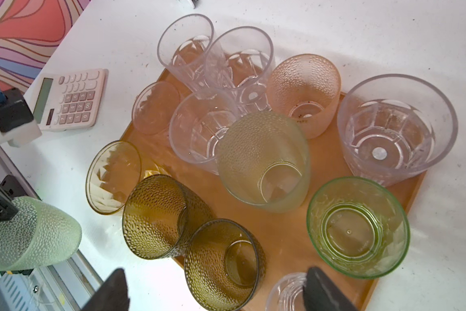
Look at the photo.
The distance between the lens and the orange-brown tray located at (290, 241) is 11.8 inches.
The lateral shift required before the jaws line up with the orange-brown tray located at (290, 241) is 3.6 inches right.
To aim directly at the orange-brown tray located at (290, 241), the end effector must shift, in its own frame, down.
